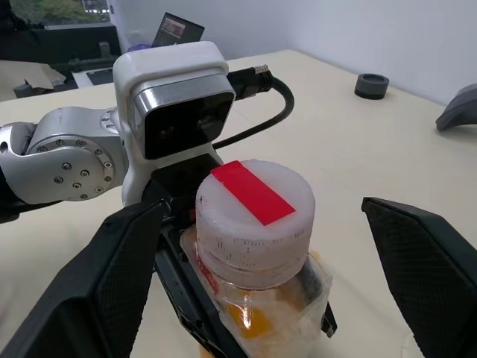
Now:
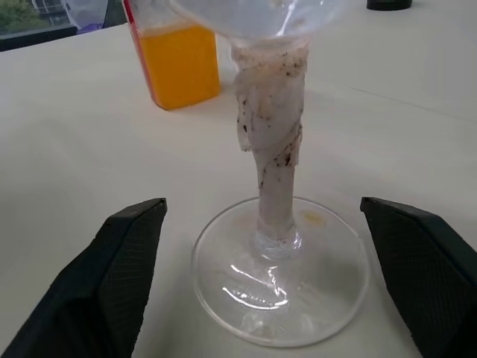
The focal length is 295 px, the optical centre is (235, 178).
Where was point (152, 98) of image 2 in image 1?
hidden
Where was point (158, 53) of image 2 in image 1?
hidden
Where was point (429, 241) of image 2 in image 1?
on the gripper
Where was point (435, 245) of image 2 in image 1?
on the gripper
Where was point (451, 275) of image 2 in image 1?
on the gripper
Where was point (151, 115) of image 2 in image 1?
hidden
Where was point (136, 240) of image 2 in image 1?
on the gripper
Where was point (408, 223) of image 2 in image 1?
on the gripper
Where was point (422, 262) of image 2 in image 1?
on the gripper
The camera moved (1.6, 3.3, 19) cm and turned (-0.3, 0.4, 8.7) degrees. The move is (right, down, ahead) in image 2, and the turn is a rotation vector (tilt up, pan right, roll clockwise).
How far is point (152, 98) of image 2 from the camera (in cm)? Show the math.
In image 1: hidden, so can't triangulate
Depth ≈ 25.1 cm
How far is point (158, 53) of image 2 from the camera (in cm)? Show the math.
In image 1: hidden, so can't triangulate
Depth ≈ 21.2 cm
